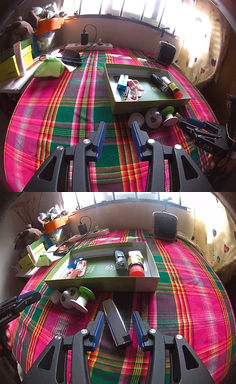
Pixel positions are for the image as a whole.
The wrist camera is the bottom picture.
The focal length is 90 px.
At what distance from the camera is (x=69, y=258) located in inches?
9.99

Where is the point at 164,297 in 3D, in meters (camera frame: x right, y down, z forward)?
(0.081, 0.012, 0.142)

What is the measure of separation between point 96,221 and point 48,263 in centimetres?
44.3

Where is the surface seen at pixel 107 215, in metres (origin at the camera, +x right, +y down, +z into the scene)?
(-0.065, -0.497, 0.440)

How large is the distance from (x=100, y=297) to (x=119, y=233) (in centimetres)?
40.0

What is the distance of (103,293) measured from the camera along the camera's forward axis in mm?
164

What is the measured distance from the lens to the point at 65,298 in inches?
5.76

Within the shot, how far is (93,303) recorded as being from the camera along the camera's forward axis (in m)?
0.154

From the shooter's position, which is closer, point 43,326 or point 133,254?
point 43,326

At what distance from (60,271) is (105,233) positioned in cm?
33.7

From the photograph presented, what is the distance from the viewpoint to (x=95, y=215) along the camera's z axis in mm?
447

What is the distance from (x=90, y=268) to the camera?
0.716 ft

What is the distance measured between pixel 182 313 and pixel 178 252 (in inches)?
9.29

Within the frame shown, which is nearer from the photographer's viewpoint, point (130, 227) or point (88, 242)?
point (88, 242)

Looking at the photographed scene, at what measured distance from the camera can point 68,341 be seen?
65 millimetres

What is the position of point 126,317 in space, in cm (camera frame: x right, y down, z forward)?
(1.3, 3.9, 13.1)

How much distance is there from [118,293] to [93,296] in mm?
46

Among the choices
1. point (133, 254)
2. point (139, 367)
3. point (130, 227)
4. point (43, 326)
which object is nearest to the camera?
point (139, 367)

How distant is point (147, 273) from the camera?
0.181 meters

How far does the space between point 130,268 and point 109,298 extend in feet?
0.220

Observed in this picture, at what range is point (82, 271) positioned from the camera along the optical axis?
20.5cm

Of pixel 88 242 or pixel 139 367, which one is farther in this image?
pixel 88 242

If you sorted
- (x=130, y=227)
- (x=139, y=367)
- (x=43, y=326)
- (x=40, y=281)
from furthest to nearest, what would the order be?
(x=130, y=227) > (x=40, y=281) > (x=43, y=326) > (x=139, y=367)
